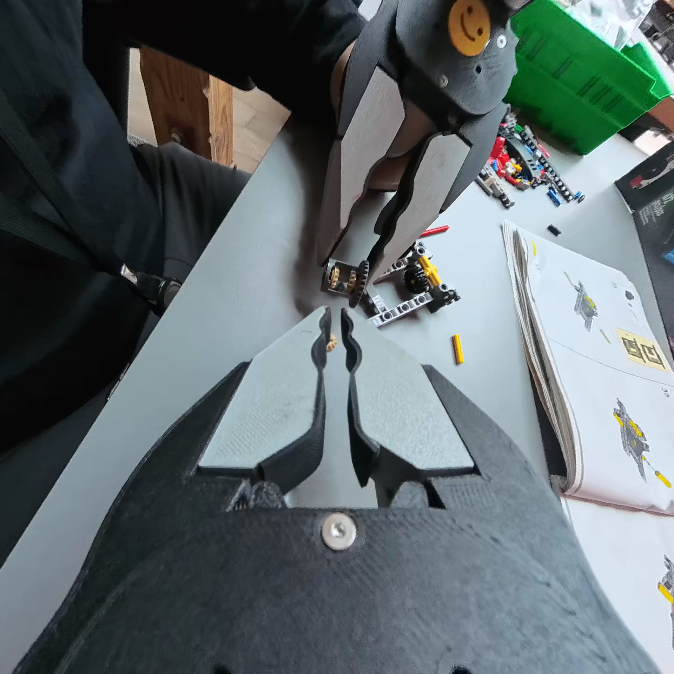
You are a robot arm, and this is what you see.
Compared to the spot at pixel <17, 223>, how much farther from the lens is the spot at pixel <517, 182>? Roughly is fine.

Just about 23 cm.

